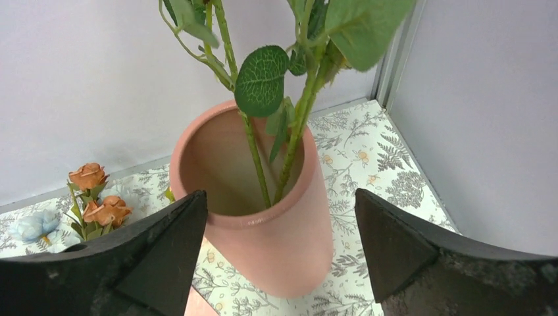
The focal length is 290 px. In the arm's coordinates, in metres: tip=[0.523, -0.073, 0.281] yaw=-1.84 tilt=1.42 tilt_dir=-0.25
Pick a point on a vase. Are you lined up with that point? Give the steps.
Vase: pixel (274, 240)
Spot straight below the gripper: (281, 199)
Offset right in the image: about -0.007 m
Offset up in the image: about -0.014 m
Image right, in the arm's axes = (cos(yaw), sin(yaw)) = (cos(-1.84), sin(-1.84)) = (-0.266, -0.964)
Image up, in the arm's axes = (-sin(yaw), cos(yaw)) = (0.964, -0.266)
Move = offset right * image right + offset up * image up = -0.007 * (-0.266, -0.964) + (-0.014) * (0.964, -0.266) = (-0.012, 0.010) m
New position = tip + move = (0.523, -0.073) + (-0.012, 0.010) = (0.511, -0.063) m
Length of the move = sqrt((-0.012)^2 + 0.010^2) = 0.016 m
Lined up (within 0.02 m)? 0.016 < 0.02, so yes
